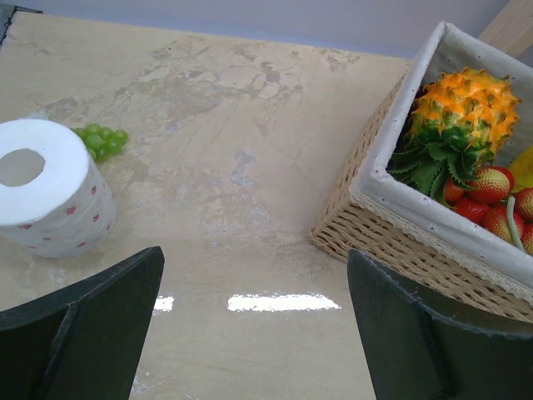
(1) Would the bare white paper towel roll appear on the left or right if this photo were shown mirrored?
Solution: right
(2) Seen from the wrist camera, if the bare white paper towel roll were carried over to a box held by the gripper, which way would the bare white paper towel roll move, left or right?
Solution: right
